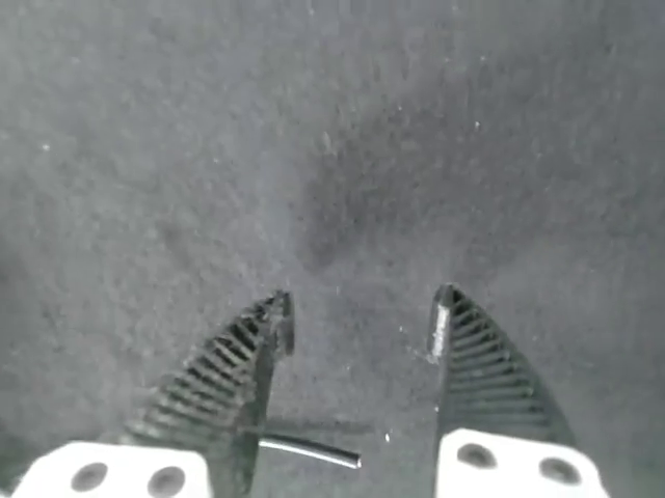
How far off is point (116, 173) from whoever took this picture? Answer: Approximately 4.9 inches.
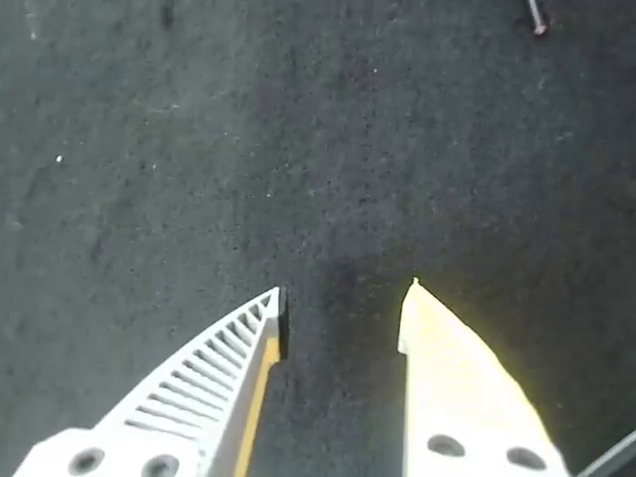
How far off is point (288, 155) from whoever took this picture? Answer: Approximately 5.6 inches.
